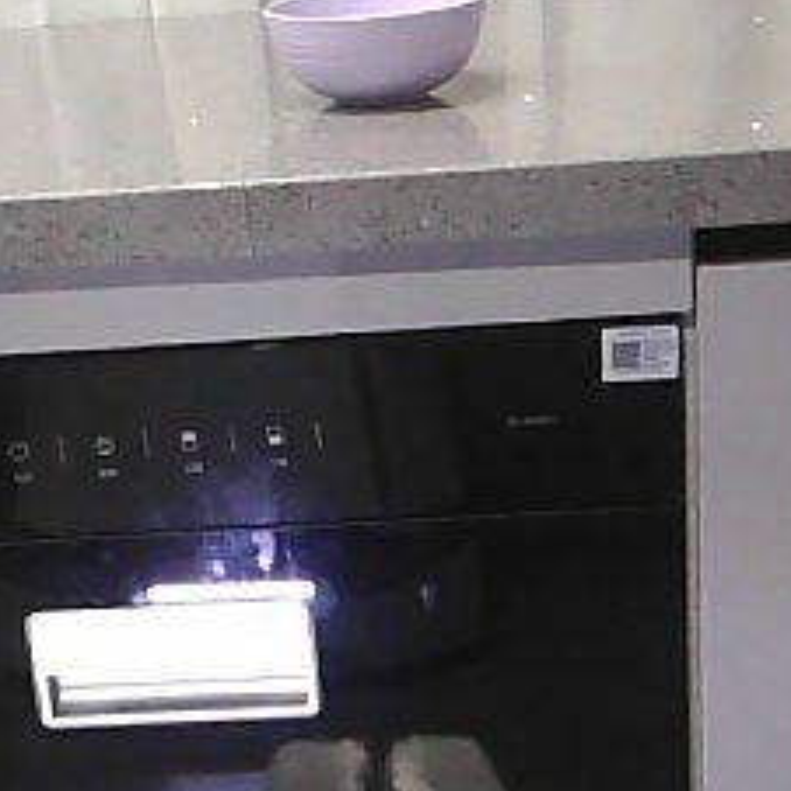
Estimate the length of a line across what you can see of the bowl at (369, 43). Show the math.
Physical size ≈ 11.7 cm
Opposite edges: (271, 43), (474, 43)
Apparent size = 474 - 271 = 203 px
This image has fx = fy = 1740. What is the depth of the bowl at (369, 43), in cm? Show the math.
Distance = focal length · physical size / apparent size = 1740 · 11.7 / 203 = 100.3 cm
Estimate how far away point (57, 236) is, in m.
0.878
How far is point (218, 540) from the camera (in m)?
0.961
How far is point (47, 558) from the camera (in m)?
0.969
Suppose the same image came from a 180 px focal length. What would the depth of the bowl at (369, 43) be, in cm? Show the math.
Distance = focal length · physical size / apparent size = 180 · 11.7 / 203 = 10.4 cm
